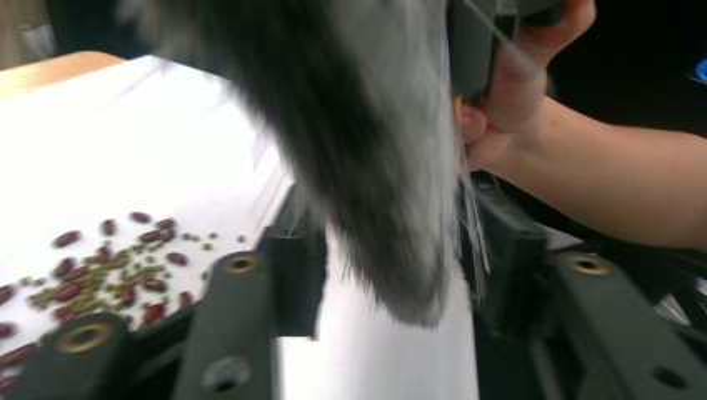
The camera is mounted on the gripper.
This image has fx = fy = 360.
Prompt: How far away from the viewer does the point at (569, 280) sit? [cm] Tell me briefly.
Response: I'd say 7 cm.

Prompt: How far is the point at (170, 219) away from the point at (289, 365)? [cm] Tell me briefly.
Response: approx 15 cm

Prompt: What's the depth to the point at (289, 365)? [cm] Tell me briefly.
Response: Depth: 22 cm.

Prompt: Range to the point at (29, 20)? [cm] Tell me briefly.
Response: The point at (29, 20) sits about 132 cm away.

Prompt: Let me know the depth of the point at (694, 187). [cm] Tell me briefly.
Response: Estimated at 27 cm.

